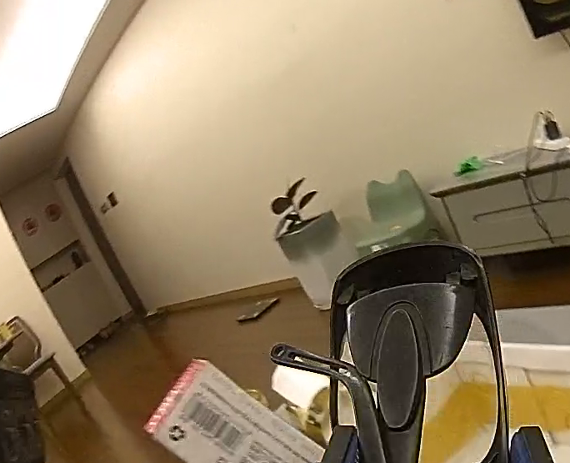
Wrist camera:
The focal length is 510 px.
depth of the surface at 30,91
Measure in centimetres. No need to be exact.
370 cm
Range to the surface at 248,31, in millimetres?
2675 mm
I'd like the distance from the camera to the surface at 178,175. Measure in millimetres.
3812 mm
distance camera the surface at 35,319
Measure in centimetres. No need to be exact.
415 cm
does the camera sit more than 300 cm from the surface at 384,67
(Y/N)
N
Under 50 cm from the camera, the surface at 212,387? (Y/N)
Y
